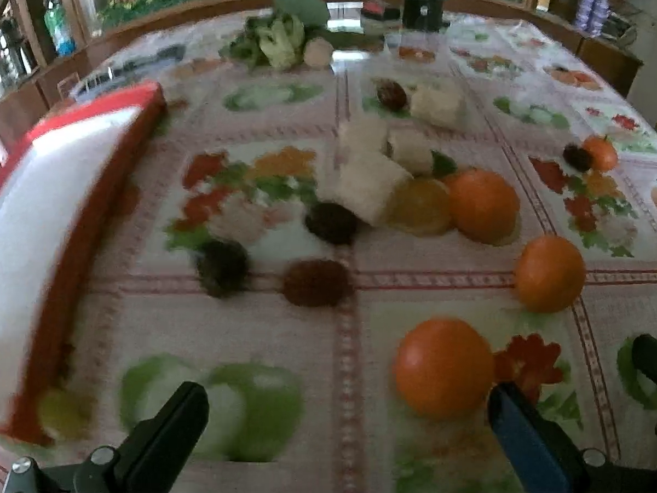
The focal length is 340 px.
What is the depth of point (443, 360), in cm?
10.5
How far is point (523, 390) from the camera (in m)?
0.124
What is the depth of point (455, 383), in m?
0.103
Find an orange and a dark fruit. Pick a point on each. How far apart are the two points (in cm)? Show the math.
Orange: pixel (442, 367), depth ≈ 10.4 cm
Dark fruit: pixel (223, 261), depth ≈ 13.6 cm
Offset in the image plane ≈ 9.2 cm
Depth offset = 13.6 - 10.4 = 3.2 cm
Straight-line distance = √(offset in the image plane² + depth offset²) = √(9.2² + 3.2²) = 9.7 cm
